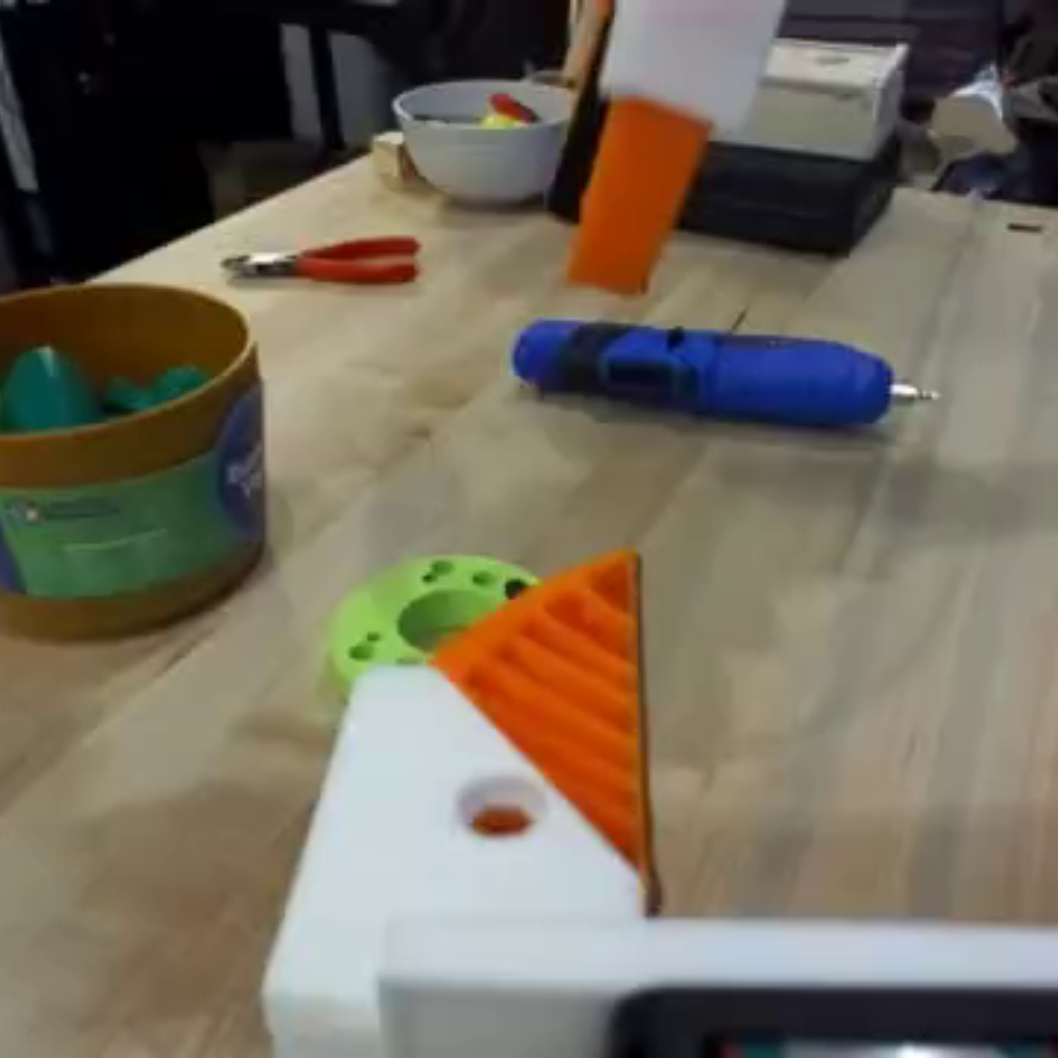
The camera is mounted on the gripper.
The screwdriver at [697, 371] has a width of 4.5 cm.
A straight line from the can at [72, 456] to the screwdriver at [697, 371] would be 30.6 cm long.
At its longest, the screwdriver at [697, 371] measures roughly 21.0 cm.
